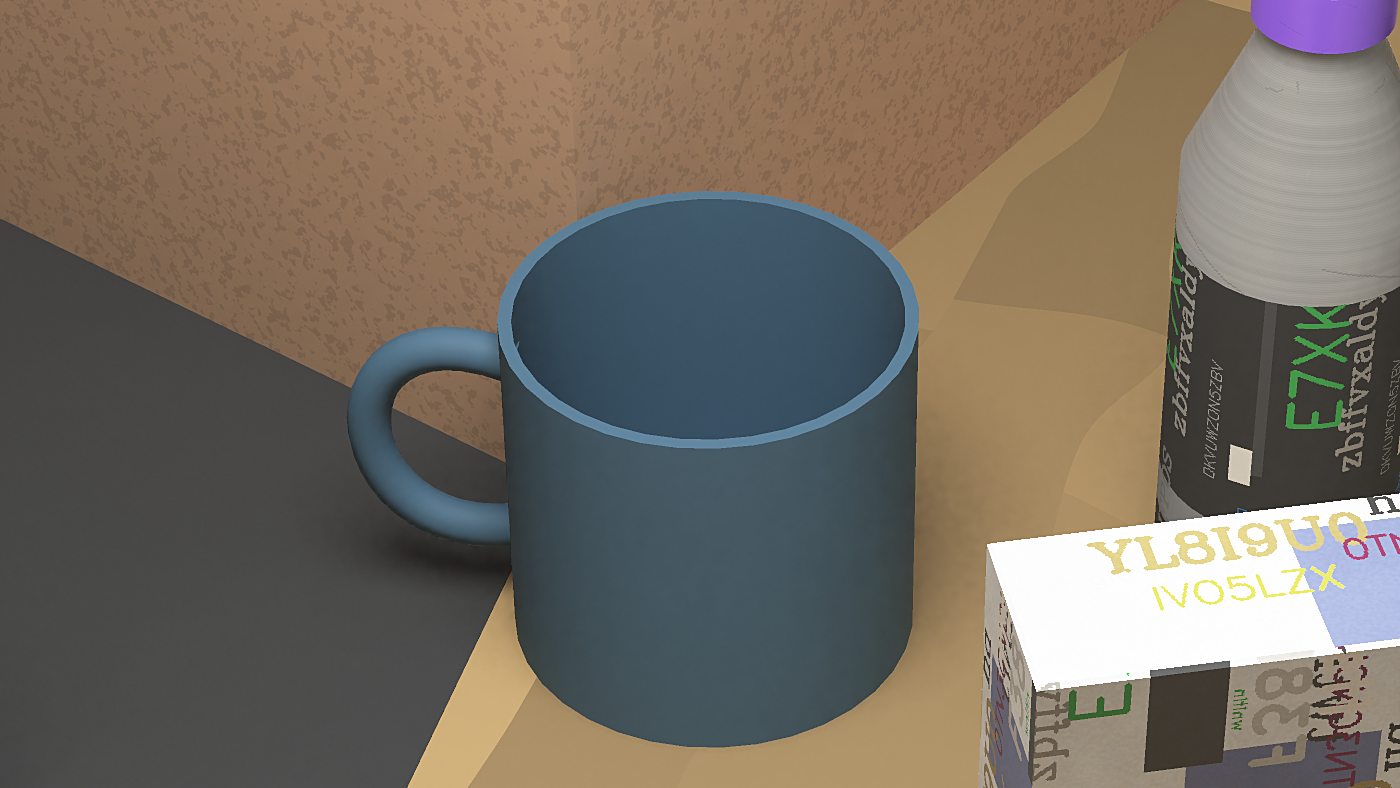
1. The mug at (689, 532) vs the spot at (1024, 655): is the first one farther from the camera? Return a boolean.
true
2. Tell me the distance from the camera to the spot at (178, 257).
approx. 101.9 cm
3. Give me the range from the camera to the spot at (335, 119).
approx. 95.0 cm
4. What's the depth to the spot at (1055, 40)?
approx. 107.5 cm
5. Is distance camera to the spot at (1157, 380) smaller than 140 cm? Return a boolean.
true
